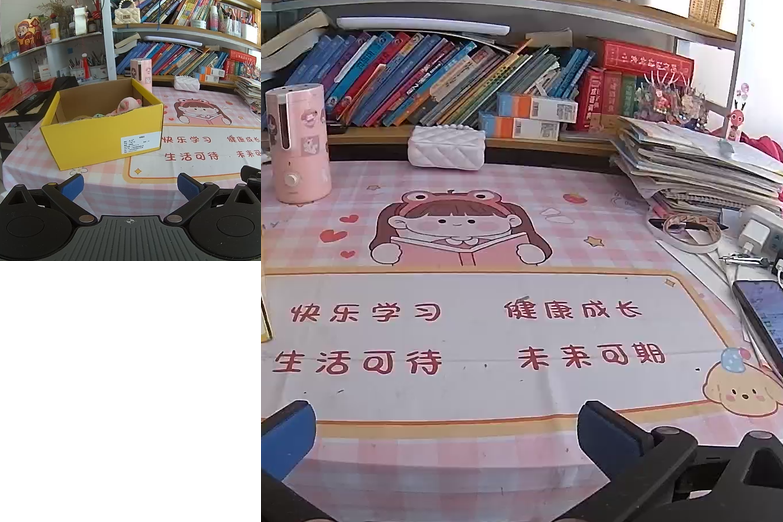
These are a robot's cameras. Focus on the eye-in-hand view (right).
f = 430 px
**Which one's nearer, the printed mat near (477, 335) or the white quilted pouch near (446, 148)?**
The printed mat is closer.

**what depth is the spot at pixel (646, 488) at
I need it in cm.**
About 6.7 cm from the camera.

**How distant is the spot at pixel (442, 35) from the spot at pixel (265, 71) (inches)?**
Somewhere around 13.0 in.

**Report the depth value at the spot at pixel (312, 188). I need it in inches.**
The depth is 21.2 in.

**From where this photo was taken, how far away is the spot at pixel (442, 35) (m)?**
The spot at pixel (442, 35) sits about 0.710 m away.

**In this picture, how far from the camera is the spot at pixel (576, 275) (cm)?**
About 46.2 cm from the camera.

